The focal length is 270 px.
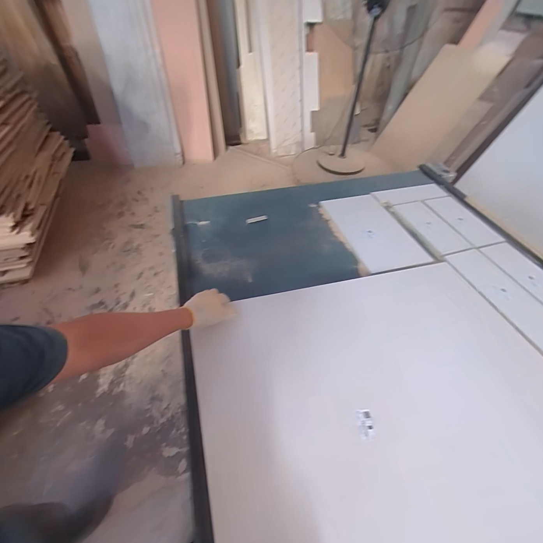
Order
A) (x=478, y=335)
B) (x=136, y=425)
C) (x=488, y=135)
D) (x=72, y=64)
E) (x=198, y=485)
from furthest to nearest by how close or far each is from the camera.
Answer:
(x=488, y=135) > (x=72, y=64) > (x=136, y=425) > (x=198, y=485) > (x=478, y=335)

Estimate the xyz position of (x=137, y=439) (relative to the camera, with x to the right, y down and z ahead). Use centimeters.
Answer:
(-60.5, 76.1, 122.0)

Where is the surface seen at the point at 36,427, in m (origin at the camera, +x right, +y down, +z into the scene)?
(-1.037, 0.691, 1.192)

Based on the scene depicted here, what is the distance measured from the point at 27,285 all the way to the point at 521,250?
2476mm

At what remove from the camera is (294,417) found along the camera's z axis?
792mm

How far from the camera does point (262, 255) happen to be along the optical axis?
992 millimetres

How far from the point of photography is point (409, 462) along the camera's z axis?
2.184 feet

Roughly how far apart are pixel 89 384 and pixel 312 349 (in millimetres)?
1189

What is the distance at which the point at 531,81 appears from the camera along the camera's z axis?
1814mm

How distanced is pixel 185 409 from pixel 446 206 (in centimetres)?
153.5

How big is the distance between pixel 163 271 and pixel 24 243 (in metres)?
0.712

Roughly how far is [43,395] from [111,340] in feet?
4.031

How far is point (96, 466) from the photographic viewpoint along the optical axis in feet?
3.764

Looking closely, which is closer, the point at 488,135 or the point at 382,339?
the point at 382,339

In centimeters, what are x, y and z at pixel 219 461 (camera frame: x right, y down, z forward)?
(-14.1, 51.2, 72.6)

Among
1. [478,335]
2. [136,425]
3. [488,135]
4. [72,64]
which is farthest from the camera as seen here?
[488,135]

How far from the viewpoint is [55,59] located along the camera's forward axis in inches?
68.81

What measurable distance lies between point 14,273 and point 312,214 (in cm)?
167.0

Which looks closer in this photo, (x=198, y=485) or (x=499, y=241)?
(x=499, y=241)

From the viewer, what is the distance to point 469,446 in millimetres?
645

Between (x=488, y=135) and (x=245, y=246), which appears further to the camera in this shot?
(x=488, y=135)

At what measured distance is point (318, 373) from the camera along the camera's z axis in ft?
2.731

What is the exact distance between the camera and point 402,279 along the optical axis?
872 mm
